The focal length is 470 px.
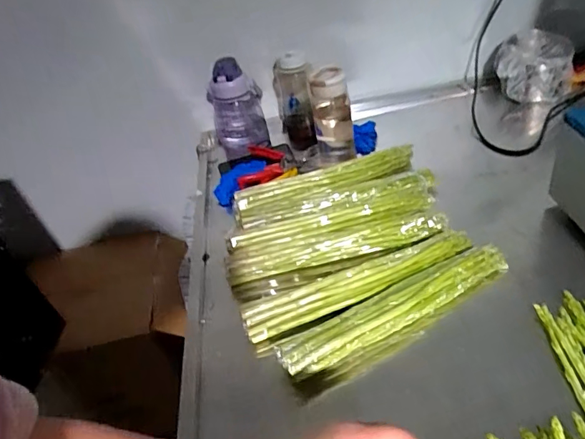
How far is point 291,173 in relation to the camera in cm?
97.5

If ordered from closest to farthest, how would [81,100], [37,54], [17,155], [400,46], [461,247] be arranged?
[461,247]
[37,54]
[81,100]
[17,155]
[400,46]

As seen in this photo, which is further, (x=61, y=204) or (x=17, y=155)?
(x=61, y=204)

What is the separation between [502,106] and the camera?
44.13 inches

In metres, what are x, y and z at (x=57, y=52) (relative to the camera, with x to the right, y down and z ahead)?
(-0.378, -0.270, 0.817)

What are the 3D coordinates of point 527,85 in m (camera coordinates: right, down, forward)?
(0.535, -0.304, 1.037)

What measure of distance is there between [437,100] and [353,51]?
0.773 ft

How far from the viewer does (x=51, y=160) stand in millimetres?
1122

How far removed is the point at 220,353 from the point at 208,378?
64mm

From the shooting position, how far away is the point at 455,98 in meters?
1.112

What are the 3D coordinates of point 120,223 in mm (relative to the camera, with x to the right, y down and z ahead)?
(-459, 13, 1325)

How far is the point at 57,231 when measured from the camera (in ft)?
4.268

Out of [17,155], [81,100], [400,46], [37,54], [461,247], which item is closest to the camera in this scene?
[461,247]

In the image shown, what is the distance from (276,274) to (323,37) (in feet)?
1.847

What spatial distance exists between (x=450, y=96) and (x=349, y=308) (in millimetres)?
706

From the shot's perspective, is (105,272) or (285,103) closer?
(285,103)

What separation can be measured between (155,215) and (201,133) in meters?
0.274

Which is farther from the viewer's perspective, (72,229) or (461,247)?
(72,229)

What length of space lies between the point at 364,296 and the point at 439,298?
10.9cm

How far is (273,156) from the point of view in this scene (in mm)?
1030

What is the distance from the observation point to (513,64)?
101.8cm

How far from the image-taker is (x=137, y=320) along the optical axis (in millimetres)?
1189

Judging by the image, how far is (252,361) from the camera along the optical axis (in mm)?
1105
